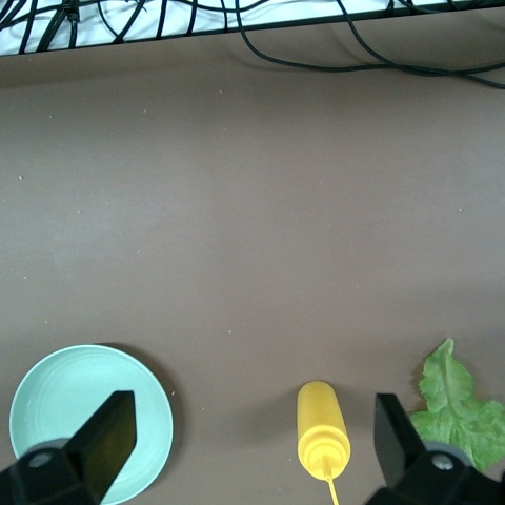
**Question:** From the wrist cam's point of view, where is the yellow squeeze bottle relative to the gripper's aim, horizontally and vertically?
1: right: 1.8 in, up: 5.1 in
2: left: 1.8 in, up: 5.1 in
3: right: 1.8 in, down: 5.1 in
4: left: 1.8 in, down: 5.1 in
**Answer:** 3

**Question:** distance gripper fingertips→the green lettuce leaf?
1: 56.5 in
2: 30.4 in
3: 104.7 in
4: 16.4 in
**Answer:** 4

**Question:** The mint-green plate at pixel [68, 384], left of the hand or right of it?
1: left
2: right
**Answer:** 1

**Question:** how far do I still have to push forward to be even with the mint-green plate
1: 19.4 in
2: 8.6 in
3: 29.2 in
4: 12.9 in
**Answer:** 4

